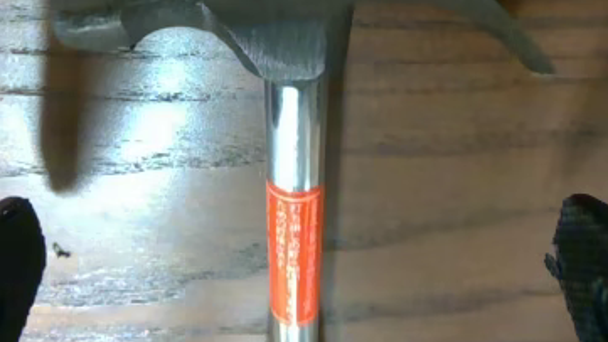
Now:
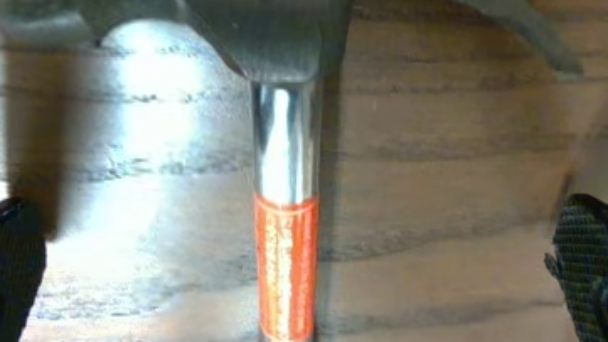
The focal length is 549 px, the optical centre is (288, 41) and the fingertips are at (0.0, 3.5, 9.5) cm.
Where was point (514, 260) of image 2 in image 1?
[504, 251]
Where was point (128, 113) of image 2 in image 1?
[153, 111]
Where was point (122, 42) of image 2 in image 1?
[149, 47]
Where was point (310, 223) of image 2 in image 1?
[317, 210]
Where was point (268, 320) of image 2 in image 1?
[278, 302]
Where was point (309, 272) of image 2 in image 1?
[315, 256]
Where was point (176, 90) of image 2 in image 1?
[196, 89]
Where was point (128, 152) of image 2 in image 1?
[152, 147]
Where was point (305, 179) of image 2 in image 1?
[313, 169]
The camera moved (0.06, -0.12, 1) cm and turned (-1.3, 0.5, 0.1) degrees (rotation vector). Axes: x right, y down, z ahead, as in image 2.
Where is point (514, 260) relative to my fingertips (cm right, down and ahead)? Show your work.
In image 1: (504, 251)
Lens distortion: small
With the camera's turn undone = (504, 251) rotated by (1.3, -0.5, -0.1) degrees = (497, 236)
Disparity in y = 236 - 260 = -24 px
Pixels from centre = 236 - 41 = 195 px
Depth = (focal length × move down - pixels from centre × move ahead) / disparity = (549 × (-0.12) - 195 × 1) / (-24) = (-65.88 - 195) / (-24) = -260.88 / (-24) = 10.9 cm
Right of the camera = (x - centre x) × depth / focal length = (514 - 288) × 10.9 / 549 = 4.5 cm
Down from the camera = (y - centre y) × depth / focal length = (260 - 41) × 10.9 / 549 = 4.3 cm
Offset = (right, down, depth) - fingertips = (4.5, 4.3, 10.9) - (0.0, 3.5, 9.5) = (4.5, 0.8, 1.4) cm
Is that point where the fingertips would close? maybe
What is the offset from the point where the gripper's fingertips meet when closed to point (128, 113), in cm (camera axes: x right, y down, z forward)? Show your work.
In image 1: (153, 111)
Lens distortion: small
With the camera's turn undone = (153, 111) rotated by (1.3, -0.5, -0.1) degrees = (148, 99)
Disparity in x = 148 - 128 = 20 px
Pixels from centre = 148 - 288 = -140 px
Depth = (focal length × move right - pixels from centre × move ahead) / disparity = (549 × 0.06 - (-140) × 1) / 20 = (32.94 - (-140)) / 20 = 172.94 / 20 = 8.6 cm
Right of the camera = (x - centre x) × depth / focal length = (128 - 288) × 8.6 / 549 = -2.5 cm
Down from the camera = (y - centre y) × depth / focal length = (113 - 41) × 8.6 / 549 = 1.1 cm
Offset = (right, down, depth) - fingertips = (-2.5, 1.1, 8.6) - (0.0, 3.5, 9.5) = (-2.5, -2.4, -0.9) cm
Is that point where the fingertips would close? no
